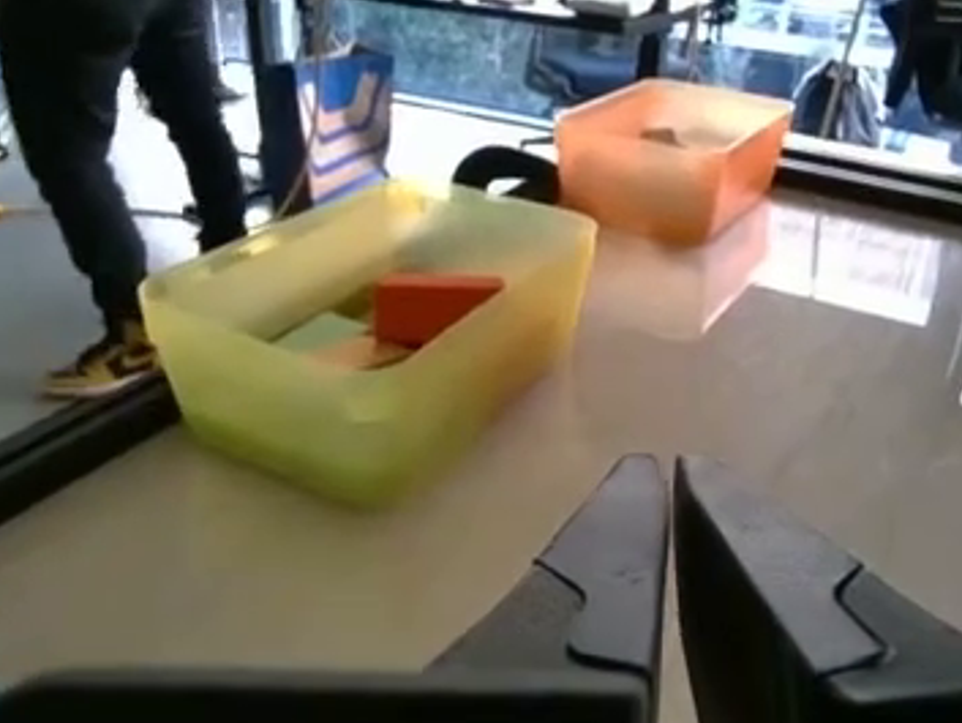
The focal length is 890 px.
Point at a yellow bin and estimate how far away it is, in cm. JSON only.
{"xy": [350, 432], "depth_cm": 31.6}
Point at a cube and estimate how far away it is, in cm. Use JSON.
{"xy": [423, 301], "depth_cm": 41.5}
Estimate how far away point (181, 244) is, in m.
2.624
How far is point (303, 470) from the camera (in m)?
0.342
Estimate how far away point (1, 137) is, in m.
3.213
